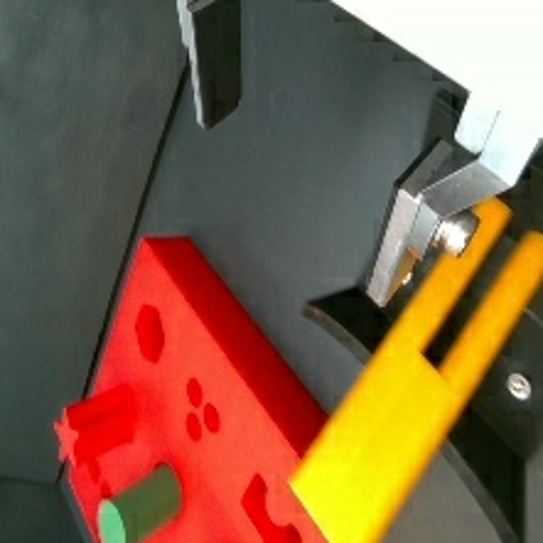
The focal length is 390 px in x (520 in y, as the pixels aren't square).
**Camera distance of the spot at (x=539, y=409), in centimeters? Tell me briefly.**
20.3 centimetres, roughly.

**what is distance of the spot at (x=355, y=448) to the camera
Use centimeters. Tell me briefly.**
17.5 centimetres.

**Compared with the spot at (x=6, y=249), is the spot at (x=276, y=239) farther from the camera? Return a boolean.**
false

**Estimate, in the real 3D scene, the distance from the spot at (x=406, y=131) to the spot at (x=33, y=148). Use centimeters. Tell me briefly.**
~31.6 centimetres

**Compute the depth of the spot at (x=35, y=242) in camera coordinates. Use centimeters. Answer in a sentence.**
The depth is 37.4 centimetres.

